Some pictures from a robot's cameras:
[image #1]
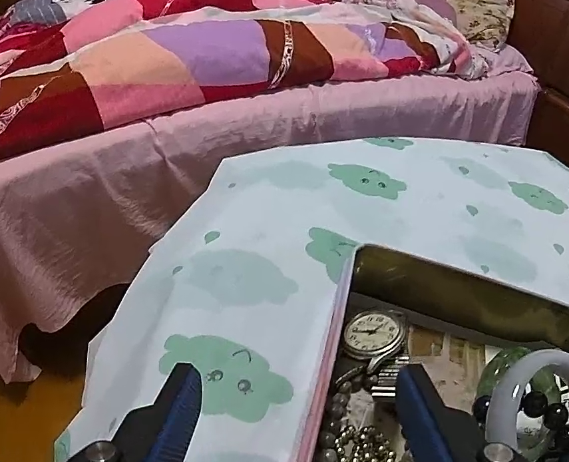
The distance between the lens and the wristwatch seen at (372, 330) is 20.7 centimetres.
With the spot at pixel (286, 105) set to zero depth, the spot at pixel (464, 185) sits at -48.8 centimetres.
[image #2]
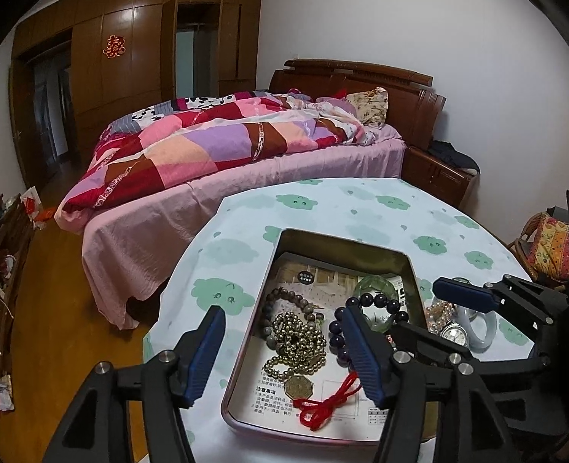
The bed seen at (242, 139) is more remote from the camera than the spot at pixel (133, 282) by 19.1 centimetres.
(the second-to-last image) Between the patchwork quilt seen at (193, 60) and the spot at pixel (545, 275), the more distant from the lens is the patchwork quilt seen at (193, 60).
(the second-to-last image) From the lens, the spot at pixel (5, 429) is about 66.1 centimetres away.
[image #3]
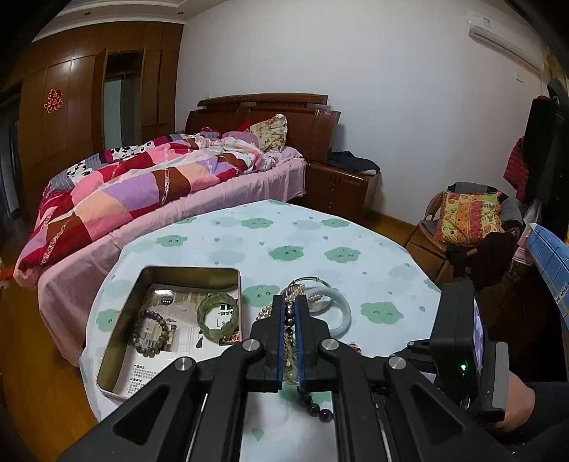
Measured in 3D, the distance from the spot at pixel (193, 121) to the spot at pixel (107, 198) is 228.0 centimetres.
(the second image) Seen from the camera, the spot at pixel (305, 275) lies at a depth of 25.7 centimetres.
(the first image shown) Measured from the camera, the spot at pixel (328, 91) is 91.3 centimetres away.
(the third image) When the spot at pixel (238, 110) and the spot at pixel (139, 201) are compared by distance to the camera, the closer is the spot at pixel (139, 201).
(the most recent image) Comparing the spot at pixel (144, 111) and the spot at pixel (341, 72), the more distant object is the spot at pixel (144, 111).
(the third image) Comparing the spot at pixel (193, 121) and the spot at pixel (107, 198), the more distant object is the spot at pixel (193, 121).
